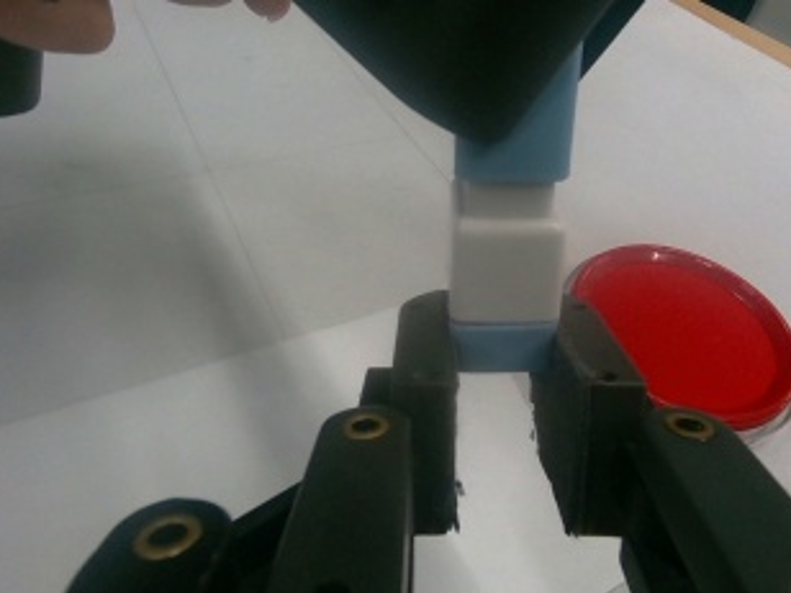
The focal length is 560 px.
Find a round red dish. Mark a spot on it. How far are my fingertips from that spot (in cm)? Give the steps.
Where the fingertips would meet: at (487, 340), depth ≈ 11.2 cm
Round red dish: at (699, 327), depth ≈ 18.5 cm
Ahead = object depth - fingertip depth = 18.5 - 11.2 = 7.3 cm
Right of the fingertips ≈ 7.6 cm
Down from the fingertips ≈ 0.0 cm
Total distance = sqrt(ahead^2 + right^2 + down^2) = sqrt(7.3^2 + 7.6^2 + 0.0^2) = 10.5 cm
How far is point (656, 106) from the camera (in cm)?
31.9
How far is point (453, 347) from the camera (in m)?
0.08
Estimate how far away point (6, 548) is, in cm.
12.8
